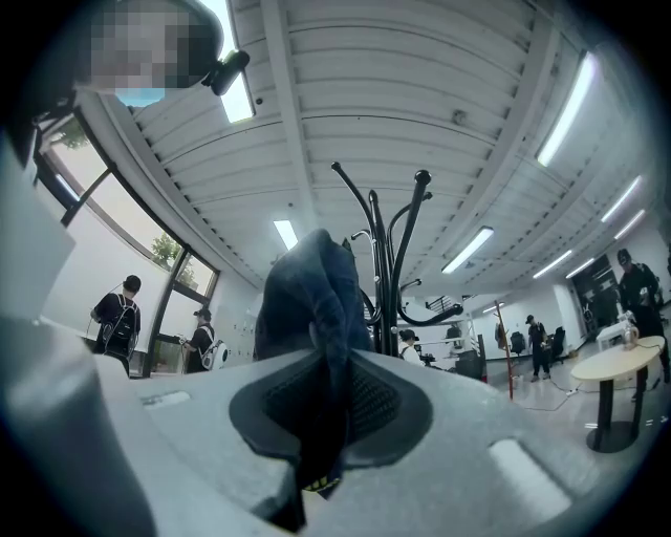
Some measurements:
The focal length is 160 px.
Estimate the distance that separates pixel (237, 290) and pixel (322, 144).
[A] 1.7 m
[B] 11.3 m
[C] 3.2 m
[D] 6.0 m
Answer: [C] 3.2 m
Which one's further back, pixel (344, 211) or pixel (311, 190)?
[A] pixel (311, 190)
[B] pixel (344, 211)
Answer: [B] pixel (344, 211)
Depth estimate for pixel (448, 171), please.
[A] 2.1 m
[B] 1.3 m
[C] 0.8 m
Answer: [B] 1.3 m
